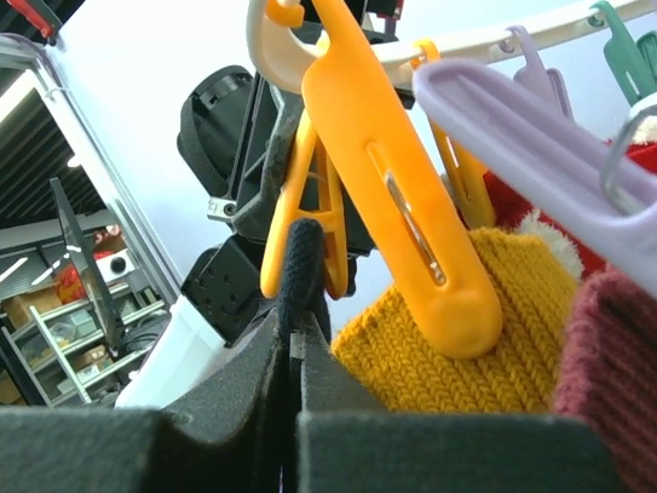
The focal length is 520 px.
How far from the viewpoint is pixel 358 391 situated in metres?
0.088

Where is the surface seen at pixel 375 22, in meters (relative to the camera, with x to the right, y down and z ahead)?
(0.024, -0.117, 0.273)

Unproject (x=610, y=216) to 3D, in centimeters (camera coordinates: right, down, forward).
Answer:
(3.8, -0.4, 7.1)

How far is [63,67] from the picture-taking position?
795 millimetres

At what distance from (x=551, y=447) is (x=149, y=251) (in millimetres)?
803

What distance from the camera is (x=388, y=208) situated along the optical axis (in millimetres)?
110

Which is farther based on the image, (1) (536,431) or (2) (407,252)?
(2) (407,252)

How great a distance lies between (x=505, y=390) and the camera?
106mm

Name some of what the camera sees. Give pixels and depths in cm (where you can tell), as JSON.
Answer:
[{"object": "purple peg", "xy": [653, 198]}, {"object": "mustard sock", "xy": [436, 355], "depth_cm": 11.2}]

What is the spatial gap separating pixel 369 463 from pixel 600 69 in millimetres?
635

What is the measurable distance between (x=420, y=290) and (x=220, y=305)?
26.3cm

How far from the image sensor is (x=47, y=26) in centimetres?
78.6

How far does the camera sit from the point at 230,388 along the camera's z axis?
0.291ft

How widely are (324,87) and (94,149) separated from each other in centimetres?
77.5

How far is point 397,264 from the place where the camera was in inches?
4.34

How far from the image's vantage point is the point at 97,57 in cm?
76.9

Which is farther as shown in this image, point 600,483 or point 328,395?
point 328,395

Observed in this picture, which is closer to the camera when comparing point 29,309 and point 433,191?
point 433,191
